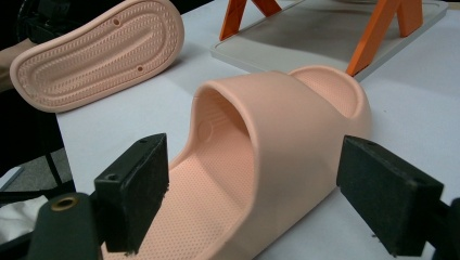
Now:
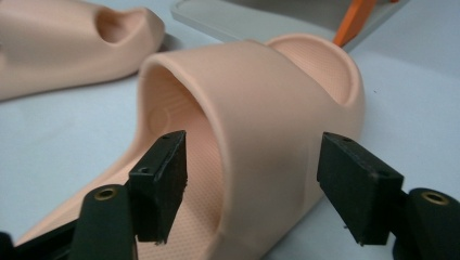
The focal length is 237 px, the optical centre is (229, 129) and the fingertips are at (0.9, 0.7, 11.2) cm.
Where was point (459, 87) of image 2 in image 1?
out of view
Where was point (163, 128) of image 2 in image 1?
[207, 137]
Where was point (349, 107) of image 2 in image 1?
[355, 120]
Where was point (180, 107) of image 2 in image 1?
[220, 121]
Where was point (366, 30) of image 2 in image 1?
[377, 61]
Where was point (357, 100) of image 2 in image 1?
[362, 114]
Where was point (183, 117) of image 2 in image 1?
[222, 129]
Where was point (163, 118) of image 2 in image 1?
[208, 129]
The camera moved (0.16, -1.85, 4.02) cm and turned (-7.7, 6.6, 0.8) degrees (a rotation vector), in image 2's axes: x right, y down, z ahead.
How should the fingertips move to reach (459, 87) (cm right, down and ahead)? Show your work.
Match in image 1: out of view, so can't triangulate
Estimated depth ≈ 17.4 cm
Right of the camera ≈ 17.0 cm
Down from the camera ≈ -3.2 cm
Offset = (right, down, depth) - fingertips = (17.0, -3.2, 17.4) - (0.9, 0.7, 11.2) = (16.1, -3.9, 6.2) cm
Would the fingertips close on that exact spot? no
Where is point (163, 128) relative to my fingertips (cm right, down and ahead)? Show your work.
Match in image 1: (207, 137)
Lens distortion: small
With the camera's turn undone = (207, 137) rotated by (7.7, -6.6, -0.8) degrees = (179, 105)
Shift in y = 105 - 128 = -23 px
Pixels from centre = 105 - 129 = -24 px
Depth = (focal length * move down - pixels from centre * move ahead) / shift = (237 * (-1.85) - (-24) * 4.02) / (-23) = (-438.45 - (-96.48)) / (-23) = -341.97 / (-23) = 14.9 cm
Right of the camera = (x - centre x) * depth / focal length = (163 - 229) * 14.9 / 237 = -4.1 cm
Down from the camera = (y - centre y) * depth / focal length = (128 - 129) * 14.9 / 237 = -0.1 cm
Offset = (right, down, depth) - fingertips = (-4.1, -0.1, 14.9) - (0.9, 0.7, 11.2) = (-5.0, -0.8, 3.7) cm
Would the fingertips close on that exact spot? no
